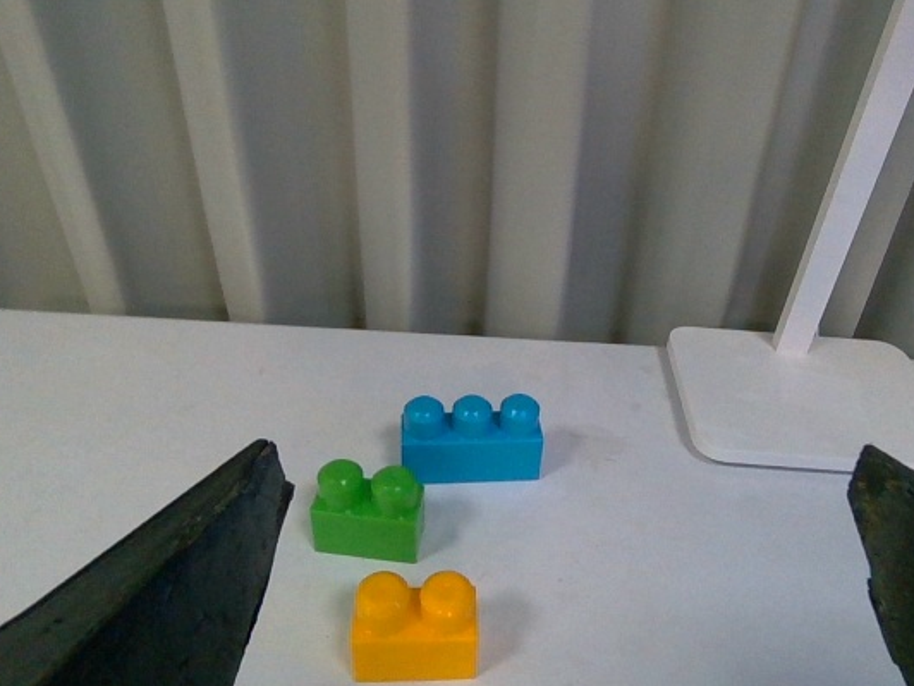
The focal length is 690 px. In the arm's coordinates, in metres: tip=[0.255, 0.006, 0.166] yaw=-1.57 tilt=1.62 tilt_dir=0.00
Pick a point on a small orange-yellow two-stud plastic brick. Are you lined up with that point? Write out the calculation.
Small orange-yellow two-stud plastic brick: at (411, 633)
Spot straight below the gripper: below the picture
Gap right in the picture: about -0.046 m
Gap up in the picture: about 0.153 m
Picture right, in the arm's axes = (cos(yaw), sin(yaw)) = (cos(-1.57), sin(-1.57)) = (0.001, -1.000)
Picture up, in the arm's axes = (-sin(yaw), cos(yaw)) = (1.000, 0.001)
Move = gap right * picture right + gap up * picture up = -0.046 * (0.001, -1.000) + 0.153 * (1.000, 0.001) = (0.153, 0.046) m
New position = tip + move = (0.255, 0.006) + (0.153, 0.046) = (0.408, 0.052) m
Distance to move = sqrt(0.153^2 + 0.046^2) = 0.160 m
Lined up (within 0.02 m)? 0.160 >= 0.02, so no
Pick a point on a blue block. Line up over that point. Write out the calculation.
Blue block: at (471, 444)
Spot straight below the gripper: below the picture
Gap right in the picture: about -0.020 m
Gap up in the picture: about 0.296 m
Picture right, in the arm's axes = (cos(yaw), sin(yaw)) = (cos(-1.57), sin(-1.57)) = (0.001, -1.000)
Picture up, in the arm's axes = (-sin(yaw), cos(yaw)) = (1.000, 0.001)
Move = gap right * picture right + gap up * picture up = -0.020 * (0.001, -1.000) + 0.296 * (1.000, 0.001) = (0.296, 0.020) m
New position = tip + move = (0.255, 0.006) + (0.296, 0.020) = (0.551, 0.026) m
Distance to move = sqrt(0.296^2 + 0.020^2) = 0.297 m
Lined up before moving (within 0.02 m)? 0.297 >= 0.02, so no
